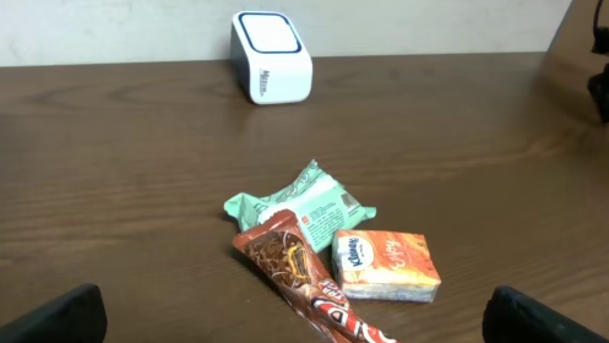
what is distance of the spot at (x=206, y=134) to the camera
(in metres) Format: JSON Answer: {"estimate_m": 0.452}
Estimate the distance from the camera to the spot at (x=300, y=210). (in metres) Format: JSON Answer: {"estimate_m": 0.325}
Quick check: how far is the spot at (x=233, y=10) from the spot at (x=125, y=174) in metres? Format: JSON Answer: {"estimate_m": 0.334}
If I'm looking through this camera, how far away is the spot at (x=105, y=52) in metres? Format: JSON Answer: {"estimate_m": 0.547}
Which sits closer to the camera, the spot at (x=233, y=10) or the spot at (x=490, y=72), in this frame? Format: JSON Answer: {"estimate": "spot at (x=233, y=10)"}
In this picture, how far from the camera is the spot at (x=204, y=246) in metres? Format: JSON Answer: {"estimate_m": 0.321}
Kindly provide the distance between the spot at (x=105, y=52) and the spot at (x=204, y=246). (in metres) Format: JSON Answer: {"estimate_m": 0.378}
